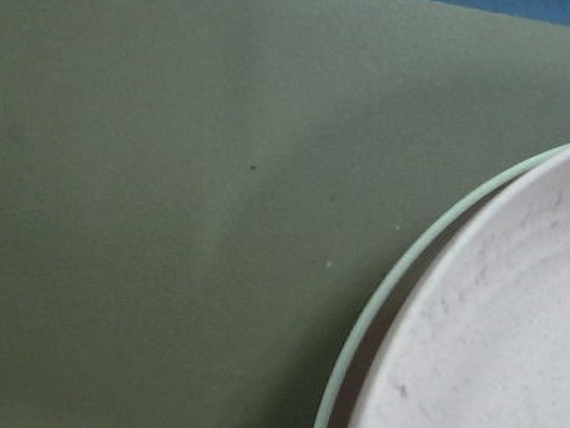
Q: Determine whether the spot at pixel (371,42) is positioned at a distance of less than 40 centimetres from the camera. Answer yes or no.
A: yes
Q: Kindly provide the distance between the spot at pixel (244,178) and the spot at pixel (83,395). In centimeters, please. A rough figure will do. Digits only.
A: 8
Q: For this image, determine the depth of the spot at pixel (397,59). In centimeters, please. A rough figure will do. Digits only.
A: 23
